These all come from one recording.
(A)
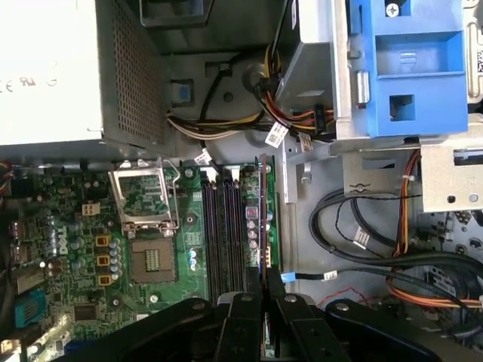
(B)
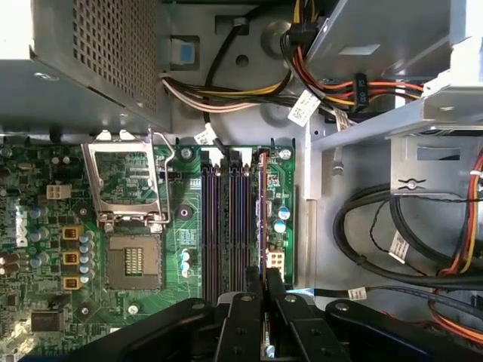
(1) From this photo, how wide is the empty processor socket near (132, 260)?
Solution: approximately 39 mm
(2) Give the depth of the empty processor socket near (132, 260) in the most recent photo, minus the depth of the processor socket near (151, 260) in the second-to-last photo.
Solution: -59 mm
